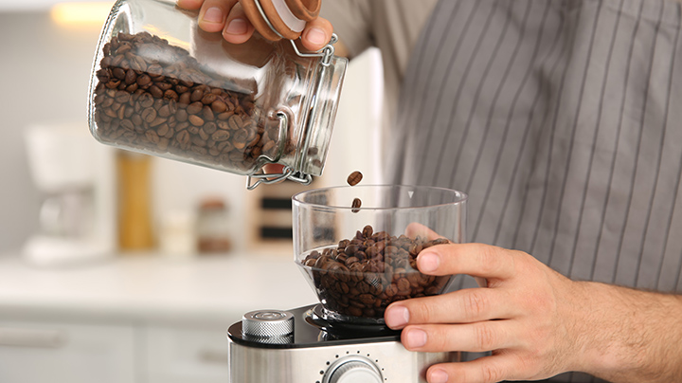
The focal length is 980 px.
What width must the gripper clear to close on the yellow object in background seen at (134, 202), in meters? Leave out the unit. 0.07
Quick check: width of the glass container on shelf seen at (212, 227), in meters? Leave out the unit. 0.07
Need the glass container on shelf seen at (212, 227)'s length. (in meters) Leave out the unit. 0.12
